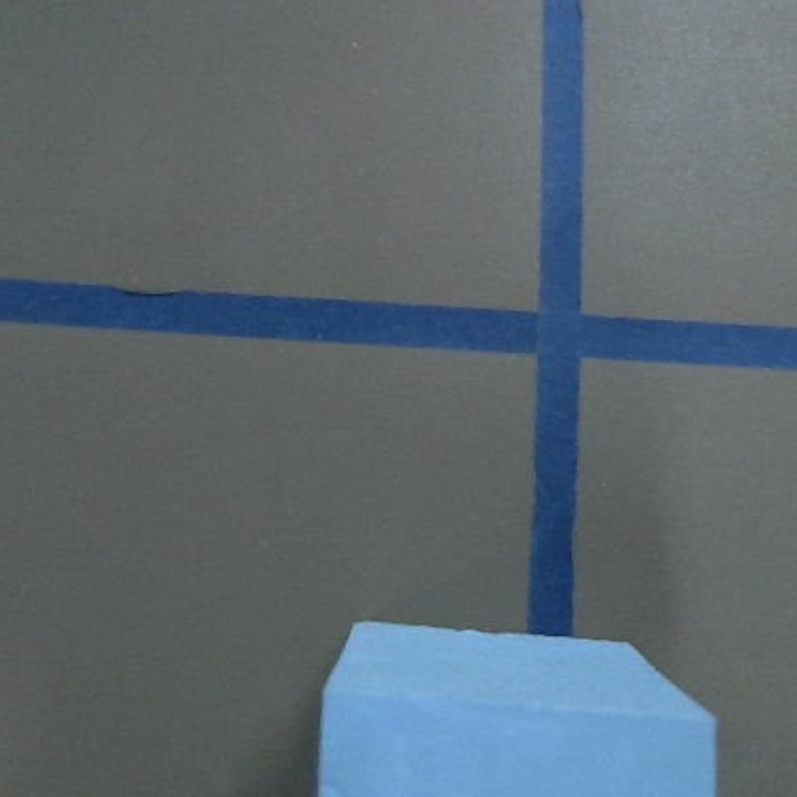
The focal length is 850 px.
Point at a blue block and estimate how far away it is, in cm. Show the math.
Location: (433, 712)
Endpoints: (324, 710), (701, 710)
Span in the image = 701 − 324 = 377 px
True span ≈ 5.7 cm
Depth = focal length × true span / span in the image = 850 × 5.7 / 377 = 12.9 cm
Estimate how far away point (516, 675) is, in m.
0.143
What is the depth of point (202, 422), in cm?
19.0
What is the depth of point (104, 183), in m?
0.197
